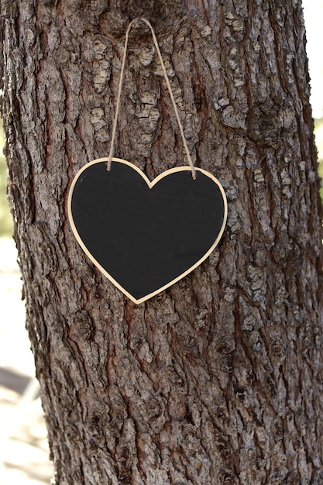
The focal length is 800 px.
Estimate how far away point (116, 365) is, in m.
1.035
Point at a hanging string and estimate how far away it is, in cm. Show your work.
Pixel: (169, 90)
Endpoints: (133, 20), (194, 178)
Apparent span = √((194 - 133)² + (178 - 20)²) = 169 px
Physical span ≈ 20.4 cm
Distance = focal length · physical span / apparent span = 800 · 20.4 / 169 = 96.6 cm
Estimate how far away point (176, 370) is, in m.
1.026
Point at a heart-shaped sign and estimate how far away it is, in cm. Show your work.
Pixel: (146, 223)
Endpoints: (68, 212), (221, 232)
Apparent span = √((221 - 68)² + (232 - 212)²) = 154 px
Physical span ≈ 19.0 cm
Distance = focal length · physical span / apparent span = 800 · 19.0 / 154 = 98.7 cm
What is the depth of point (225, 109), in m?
0.982
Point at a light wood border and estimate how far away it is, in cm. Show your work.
Pixel: (150, 186)
Endpoints: (68, 212), (223, 231)
Apparent span = √((223 - 68)² + (231 - 212)²) = 156 px
Physical span ≈ 19.0 cm
Distance = focal length · physical span / apparent span = 800 · 19.0 / 156 = 97.4 cm
